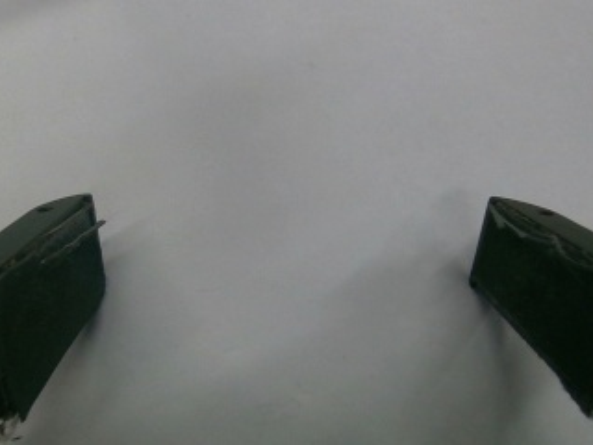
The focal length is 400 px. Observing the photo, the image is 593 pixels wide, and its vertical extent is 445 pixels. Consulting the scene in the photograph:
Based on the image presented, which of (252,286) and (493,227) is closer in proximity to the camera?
(493,227)

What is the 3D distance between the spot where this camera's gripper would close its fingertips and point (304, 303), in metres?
0.017

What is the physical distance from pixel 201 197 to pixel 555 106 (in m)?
0.113

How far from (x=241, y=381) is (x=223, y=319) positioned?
15 mm

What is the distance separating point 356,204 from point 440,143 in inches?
1.30

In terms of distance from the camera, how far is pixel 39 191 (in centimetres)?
10.9

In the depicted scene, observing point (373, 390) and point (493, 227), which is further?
point (373, 390)

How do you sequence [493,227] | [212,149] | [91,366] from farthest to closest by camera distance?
[212,149] → [91,366] → [493,227]

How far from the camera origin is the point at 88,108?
11.7 cm

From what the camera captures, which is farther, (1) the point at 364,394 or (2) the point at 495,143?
(2) the point at 495,143

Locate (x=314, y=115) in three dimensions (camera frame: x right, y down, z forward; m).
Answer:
(0.005, -0.032, 0.122)

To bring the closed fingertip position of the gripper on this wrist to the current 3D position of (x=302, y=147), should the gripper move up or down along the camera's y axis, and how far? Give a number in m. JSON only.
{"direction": "up", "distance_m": 0.028}

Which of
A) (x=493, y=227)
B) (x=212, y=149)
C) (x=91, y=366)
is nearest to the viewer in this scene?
(x=493, y=227)

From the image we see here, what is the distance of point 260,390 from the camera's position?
9.6 cm

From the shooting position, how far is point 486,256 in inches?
2.80

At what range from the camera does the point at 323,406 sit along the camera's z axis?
96 mm

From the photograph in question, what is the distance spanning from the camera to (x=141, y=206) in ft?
0.358

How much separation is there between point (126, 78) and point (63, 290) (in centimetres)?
8.1

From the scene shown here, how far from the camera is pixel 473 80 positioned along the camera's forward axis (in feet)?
0.436

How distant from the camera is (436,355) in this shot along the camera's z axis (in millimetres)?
102

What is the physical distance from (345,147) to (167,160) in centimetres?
5.2

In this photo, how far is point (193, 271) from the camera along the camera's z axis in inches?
4.10

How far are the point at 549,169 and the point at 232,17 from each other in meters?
0.108

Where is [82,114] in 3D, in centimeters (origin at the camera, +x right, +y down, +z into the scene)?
(-6.6, -3.3, 11.7)

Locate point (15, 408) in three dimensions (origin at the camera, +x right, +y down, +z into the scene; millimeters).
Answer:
(-39, 26, 53)

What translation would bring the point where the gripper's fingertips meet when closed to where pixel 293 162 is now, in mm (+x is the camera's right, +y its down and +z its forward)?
(-1, -24, 4)

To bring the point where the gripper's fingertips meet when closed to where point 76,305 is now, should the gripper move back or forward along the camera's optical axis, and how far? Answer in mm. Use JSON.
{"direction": "back", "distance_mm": 44}
